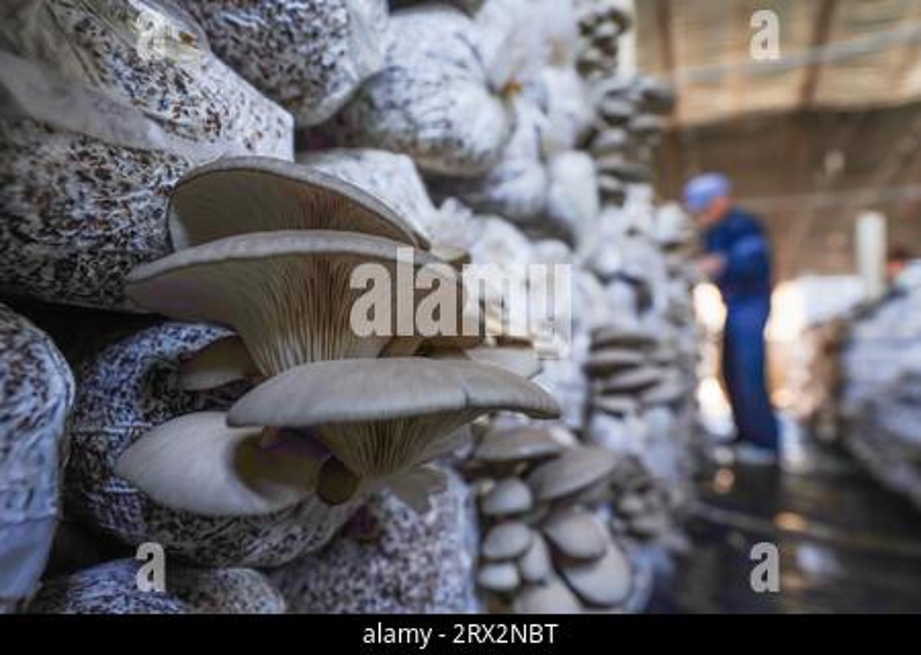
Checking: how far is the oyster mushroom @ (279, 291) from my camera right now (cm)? Somewhere near 24.4 cm.
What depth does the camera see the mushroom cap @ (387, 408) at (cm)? The mushroom cap @ (387, 408) sits about 20.7 cm away.
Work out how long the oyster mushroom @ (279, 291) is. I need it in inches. Somewhere around 4.5 in.
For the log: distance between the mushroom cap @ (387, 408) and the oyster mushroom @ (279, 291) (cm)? 6.5 cm or so.
